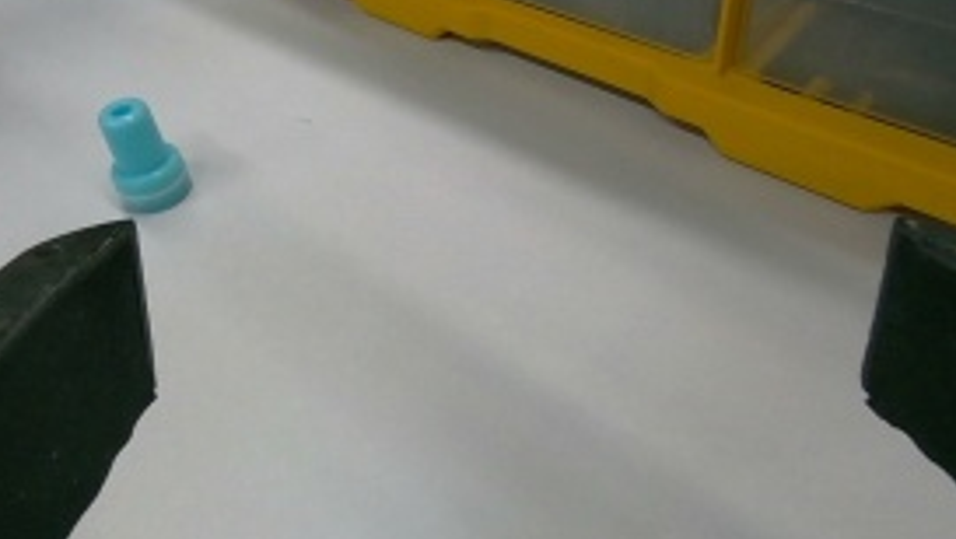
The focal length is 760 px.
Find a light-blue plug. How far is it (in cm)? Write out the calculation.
Pixel: (152, 173)
Opposite edges: (113, 101), (166, 208)
Size in pixels = √((166 − 113)² + (208 − 101)²) = 119 px
Physical size ≈ 4.1 cm
Distance = focal length × physical size / size in pixels = 760 × 4.1 / 119 = 26.2 cm
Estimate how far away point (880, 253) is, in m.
0.222
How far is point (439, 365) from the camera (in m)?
0.209
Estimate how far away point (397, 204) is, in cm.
26.1
